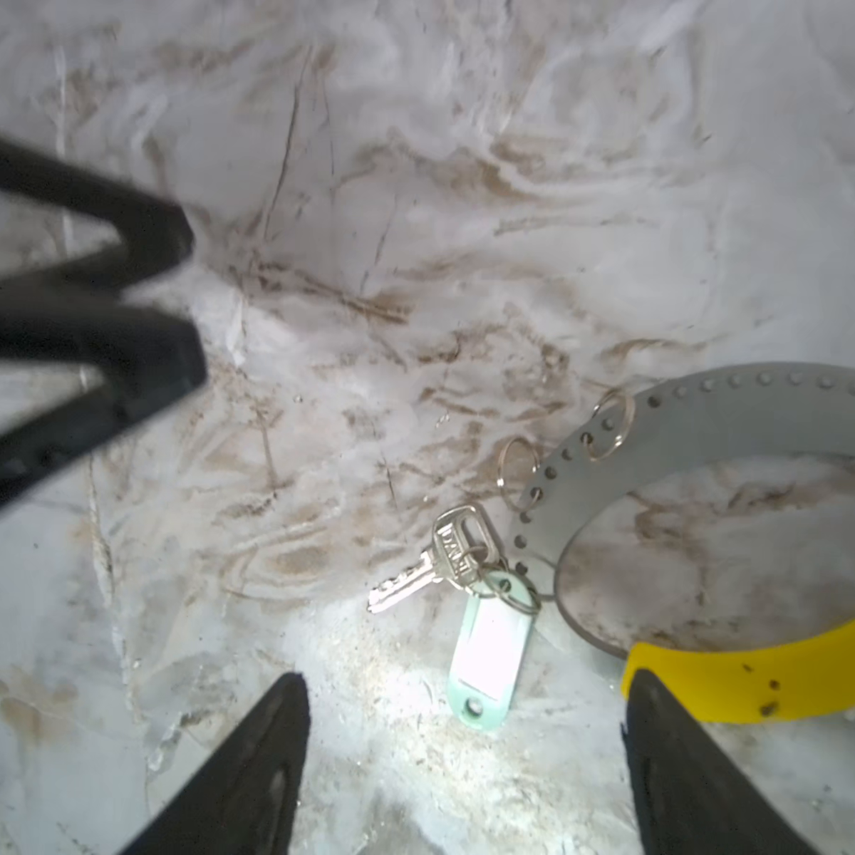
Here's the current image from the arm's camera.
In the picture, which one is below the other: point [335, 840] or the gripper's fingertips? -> Point [335, 840].
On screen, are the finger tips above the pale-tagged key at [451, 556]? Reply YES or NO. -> NO.
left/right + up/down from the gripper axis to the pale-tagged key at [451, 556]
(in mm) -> Left: 3 mm and down: 29 mm.
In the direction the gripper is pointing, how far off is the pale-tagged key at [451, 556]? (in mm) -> Approx. 71 mm.
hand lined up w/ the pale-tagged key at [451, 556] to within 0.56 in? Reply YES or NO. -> NO
